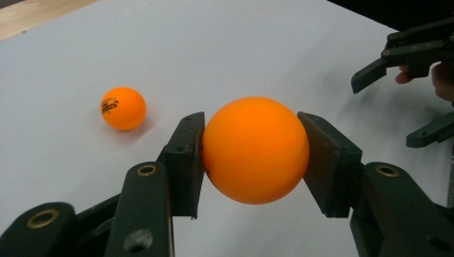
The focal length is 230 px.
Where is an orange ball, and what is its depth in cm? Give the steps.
Pixel: (123, 105)
Opposite edges: (107, 92), (138, 123)
Size in pixels = sqrt((138 - 107)^2 + (123 - 92)^2) = 44 px
True size ≈ 3.8 cm
Distance from the camera = focal length * true size / size in pixels = 230 * 3.8 / 44 = 19.9 cm
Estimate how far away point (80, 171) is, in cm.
20.2
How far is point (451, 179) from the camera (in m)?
0.242
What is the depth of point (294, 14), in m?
0.384
